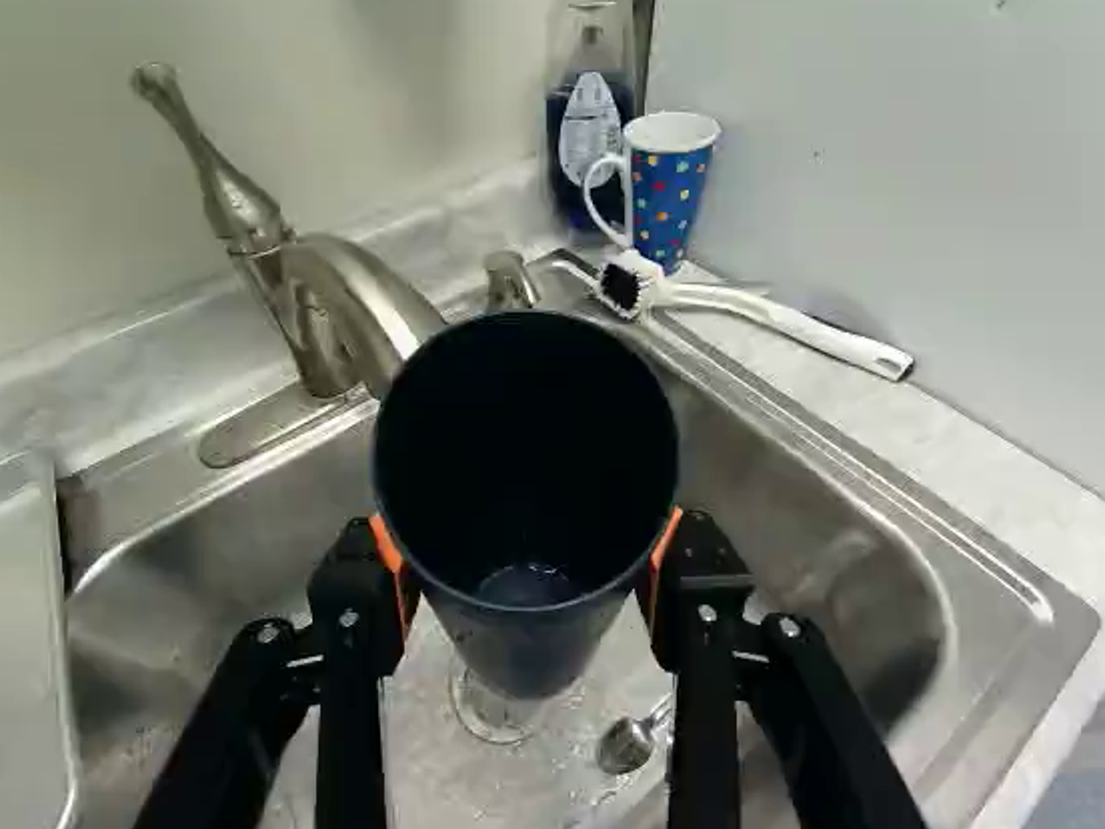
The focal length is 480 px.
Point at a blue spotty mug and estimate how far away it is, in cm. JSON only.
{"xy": [667, 159], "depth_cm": 43.0}
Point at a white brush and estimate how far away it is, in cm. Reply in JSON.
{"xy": [635, 287], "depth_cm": 46.6}
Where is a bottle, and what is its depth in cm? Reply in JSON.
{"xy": [591, 103], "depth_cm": 46.3}
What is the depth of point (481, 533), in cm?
21.5
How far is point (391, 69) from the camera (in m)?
0.418
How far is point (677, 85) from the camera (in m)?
0.476
